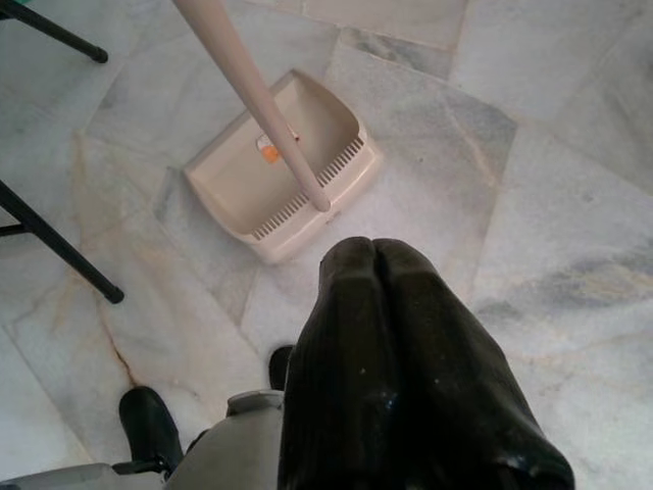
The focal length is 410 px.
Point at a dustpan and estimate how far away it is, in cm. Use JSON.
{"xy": [298, 157], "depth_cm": 34.8}
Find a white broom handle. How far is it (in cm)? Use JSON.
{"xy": [207, 17], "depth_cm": 17.5}
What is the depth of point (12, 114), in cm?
74.8
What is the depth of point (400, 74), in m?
0.67
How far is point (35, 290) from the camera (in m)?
0.68
